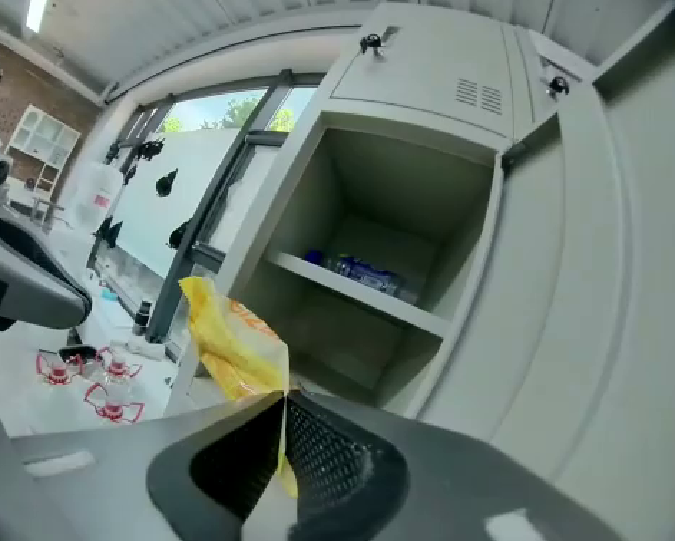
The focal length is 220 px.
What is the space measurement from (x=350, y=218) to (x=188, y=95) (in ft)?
8.46

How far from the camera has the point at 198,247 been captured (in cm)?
109.9

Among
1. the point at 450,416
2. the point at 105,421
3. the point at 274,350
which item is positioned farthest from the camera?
the point at 105,421

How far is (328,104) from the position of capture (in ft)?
0.93

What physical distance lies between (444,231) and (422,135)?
303 millimetres

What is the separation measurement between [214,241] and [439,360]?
1291 mm

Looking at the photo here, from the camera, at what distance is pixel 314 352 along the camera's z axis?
60.0 centimetres

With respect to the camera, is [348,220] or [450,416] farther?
[348,220]

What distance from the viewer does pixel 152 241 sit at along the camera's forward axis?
1.27 metres

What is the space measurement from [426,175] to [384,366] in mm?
469

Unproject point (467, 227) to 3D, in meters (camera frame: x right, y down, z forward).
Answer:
(0.226, -0.075, 0.361)

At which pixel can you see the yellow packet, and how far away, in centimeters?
(222, 343), 11.3 centimeters

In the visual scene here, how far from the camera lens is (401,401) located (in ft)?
0.94

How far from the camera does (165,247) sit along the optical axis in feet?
4.03

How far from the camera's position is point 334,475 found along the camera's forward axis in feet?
0.21

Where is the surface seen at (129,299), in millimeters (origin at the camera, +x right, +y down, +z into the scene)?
(-1609, 205, 1205)

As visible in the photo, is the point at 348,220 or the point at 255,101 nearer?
the point at 348,220

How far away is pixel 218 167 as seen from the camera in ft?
3.84
